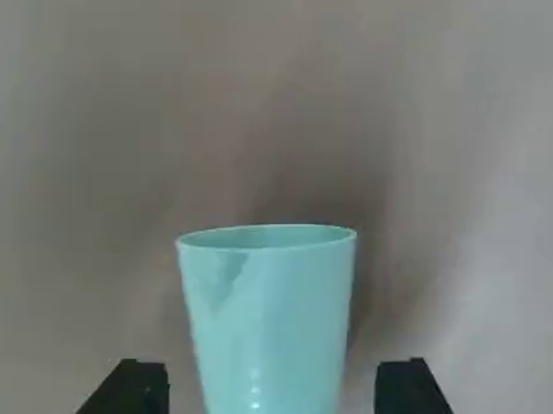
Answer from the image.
Query: what is distance of the green cup at pixel <267, 332> to the camera
[cm] Number only.
Result: 18.0
Query: Do you think the point at <304, 303> or the point at <164, 217> is closer to the camera?
Result: point at <304, 303>
Query: What's the camera depth reading for the point at <350, 249>? [cm] Number only.
Result: 19.5
Query: So how far is the point at <350, 249> from the green cup at pixel <267, 332>? [cm] Number only.
Result: 4.7
Query: Quick check: how far is the point at <164, 217> from the point at <338, 22>? [cm] Number only.
Result: 13.1
Query: depth from camera for the point at <421, 170>
[cm] Number only.
Result: 23.0
Query: Guess how far the point at <292, 397> is from the lens. [cm] Number only.
Result: 18.6
